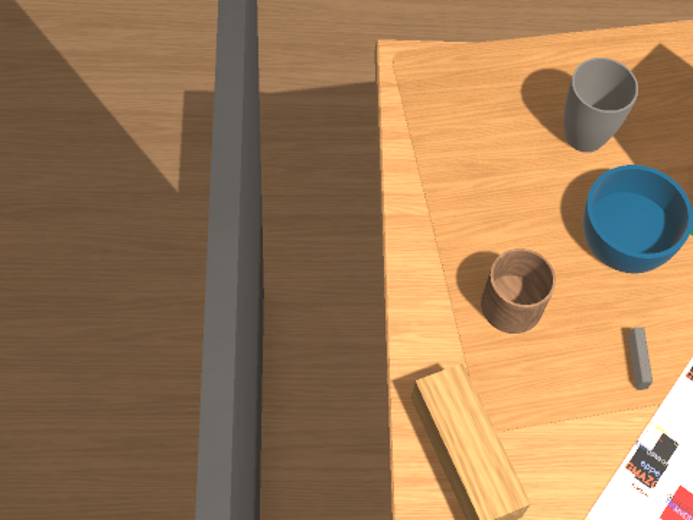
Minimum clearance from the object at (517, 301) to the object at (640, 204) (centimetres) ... 6.5
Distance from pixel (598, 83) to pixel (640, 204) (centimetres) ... 12.9
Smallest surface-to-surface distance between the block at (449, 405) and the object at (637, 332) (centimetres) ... 15.2
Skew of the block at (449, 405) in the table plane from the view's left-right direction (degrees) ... 68
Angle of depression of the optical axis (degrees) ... 62
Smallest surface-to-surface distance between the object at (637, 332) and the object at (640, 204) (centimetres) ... 6.0
